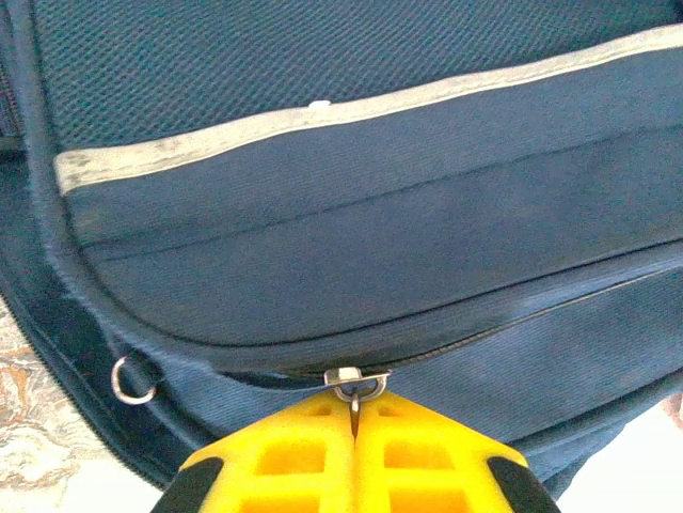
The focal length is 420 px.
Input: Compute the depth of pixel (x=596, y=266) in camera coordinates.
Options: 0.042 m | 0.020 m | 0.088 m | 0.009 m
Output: 0.088 m
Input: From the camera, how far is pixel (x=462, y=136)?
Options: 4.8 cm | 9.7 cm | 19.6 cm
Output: 9.7 cm
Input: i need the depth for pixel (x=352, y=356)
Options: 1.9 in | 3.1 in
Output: 3.1 in
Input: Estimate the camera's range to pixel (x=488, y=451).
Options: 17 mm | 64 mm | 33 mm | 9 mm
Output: 64 mm
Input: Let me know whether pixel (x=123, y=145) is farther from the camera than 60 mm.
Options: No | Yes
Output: Yes
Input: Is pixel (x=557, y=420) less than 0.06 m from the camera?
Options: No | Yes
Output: No
